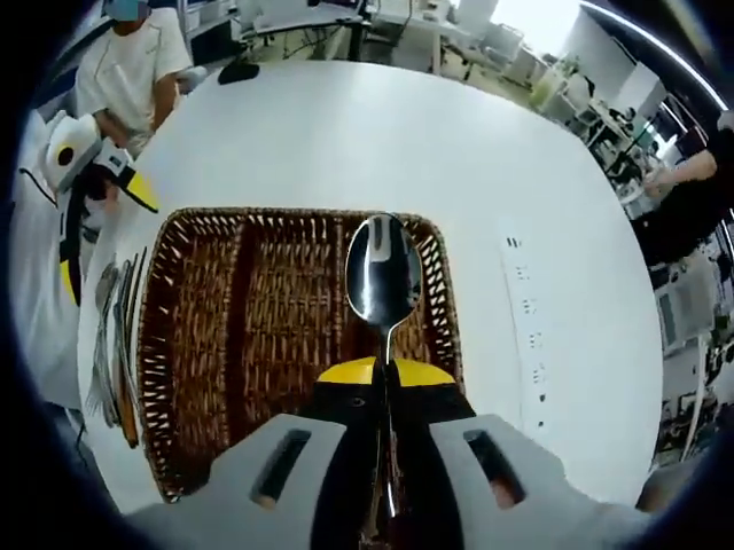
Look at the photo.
Prompt: Where in the image do you see a brown woven wicker cutlery tray, and how far from the camera (in inches)?
Response: x=194, y=345, 6.3 inches

Prompt: Determine the distance from the spot at x=232, y=213 to the shiny steel spoon at x=383, y=274.
Response: 5.7 inches.

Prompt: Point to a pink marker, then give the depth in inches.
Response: Pink marker not found.

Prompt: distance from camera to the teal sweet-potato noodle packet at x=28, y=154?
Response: Not in frame.

Prompt: Quick one: depth of the spot at x=266, y=415?
Response: 5.9 inches.

